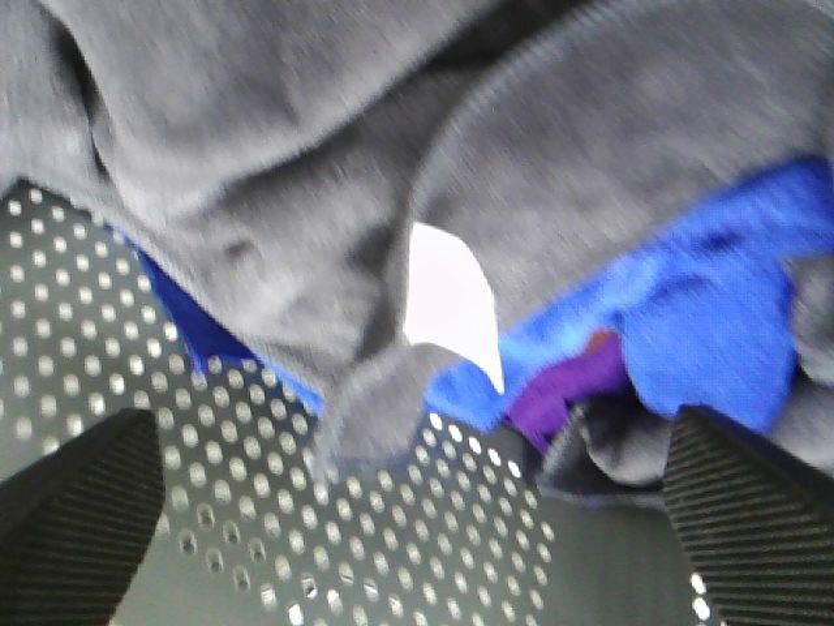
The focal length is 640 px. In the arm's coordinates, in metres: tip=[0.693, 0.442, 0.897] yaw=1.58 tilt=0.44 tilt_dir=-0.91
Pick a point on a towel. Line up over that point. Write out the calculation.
Towel: pixel (262, 196)
Going straight down, the gripper lands at: (508, 247)
Offset right in the image ≈ -0.068 m
Offset up in the image ≈ 0.010 m
Image right, in the arm's axes = (cos(yaw), sin(yaw)) = (cos(1.58), sin(1.58)) = (-0.009, 1.000)
Image up, in the arm's axes = (-sin(yaw), cos(yaw)) = (-1.000, -0.009)
Move = offset right * image right + offset up * image up = -0.068 * (-0.009, 1.000) + 0.010 * (-1.000, -0.009) = (-0.009, -0.068) m
New position = tip + move = (0.693, 0.442) + (-0.009, -0.068) = (0.684, 0.374) m
Length of the move = sqrt((-0.009)^2 + (-0.068)^2) = 0.069 m
Lined up before moving (within 0.02 m)? 0.069 >= 0.02, so no
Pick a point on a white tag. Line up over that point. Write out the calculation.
White tag: pixel (448, 299)
Going straight down, the gripper lands at: (508, 247)
Offset right in the image ≈ -0.010 m
Offset up in the image ≈ -0.007 m
Image right, in the arm's axes = (cos(yaw), sin(yaw)) = (cos(1.58), sin(1.58)) = (-0.009, 1.000)
Image up, in the arm's axes = (-sin(yaw), cos(yaw)) = (-1.000, -0.009)
Move = offset right * image right + offset up * image up = -0.010 * (-0.009, 1.000) + (-0.007) * (-1.000, -0.009) = (0.007, -0.010) m
New position = tip + move = (0.693, 0.442) + (0.007, -0.010) = (0.700, 0.432) m
Length of the move = sqrt(0.007^2 + (-0.010)^2) = 0.012 m
Lined up before moving (within 0.02 m)? 0.012 < 0.02, so yes
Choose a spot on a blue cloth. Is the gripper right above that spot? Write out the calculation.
Blue cloth: pixel (691, 326)
Going straight down, the gripper lands at: (508, 247)
Offset right in the image ≈ 0.056 m
Offset up in the image ≈ -0.029 m
Image right, in the arm's axes = (cos(yaw), sin(yaw)) = (cos(1.58), sin(1.58)) = (-0.009, 1.000)
Image up, in the arm's axes = (-sin(yaw), cos(yaw)) = (-1.000, -0.009)
Move = offset right * image right + offset up * image up = 0.056 * (-0.009, 1.000) + (-0.029) * (-1.000, -0.009) = (0.028, 0.056) m
New position = tip + move = (0.693, 0.442) + (0.028, 0.056) = (0.721, 0.498) m
Length of the move = sqrt(0.028^2 + 0.056^2) = 0.063 m
Lined up (within 0.02 m)? 0.063 >= 0.02, so no
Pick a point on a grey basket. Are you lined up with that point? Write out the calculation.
Grey basket: pixel (262, 510)
Going straight down, the gripper lands at: (508, 247)
Offset right in the image ≈ -0.074 m
Offset up in the image ≈ -0.115 m
Image right, in the arm's axes = (cos(yaw), sin(yaw)) = (cos(1.58), sin(1.58)) = (-0.009, 1.000)
Image up, in the arm's axes = (-sin(yaw), cos(yaw)) = (-1.000, -0.009)
Move = offset right * image right + offset up * image up = -0.074 * (-0.009, 1.000) + (-0.115) * (-1.000, -0.009) = (0.116, -0.073) m
New position = tip + move = (0.693, 0.442) + (0.116, -0.073) = (0.809, 0.369) m
Length of the move = sqrt(0.116^2 + (-0.073)^2) = 0.137 m
Lined up (within 0.02 m)? 0.137 >= 0.02, so no
